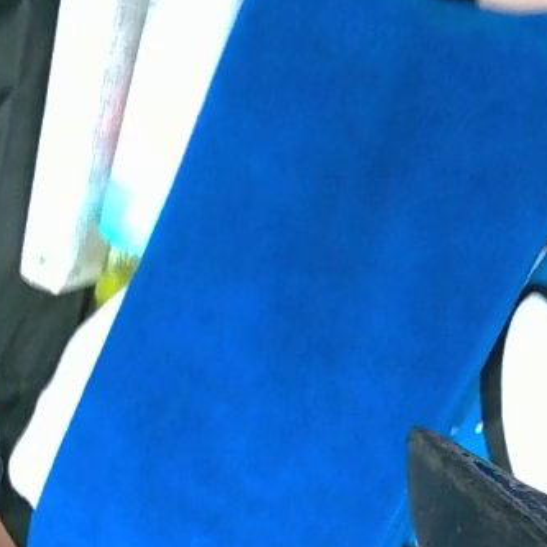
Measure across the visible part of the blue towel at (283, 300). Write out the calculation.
Real size ≈ 14.1 cm
Opposite edges: (151, 238), (464, 386)
Apparent size = √((464 − 151)² + (386 − 238)²) = 346 px
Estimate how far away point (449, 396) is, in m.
0.254
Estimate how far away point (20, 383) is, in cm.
37.9
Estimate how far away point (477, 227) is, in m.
0.243
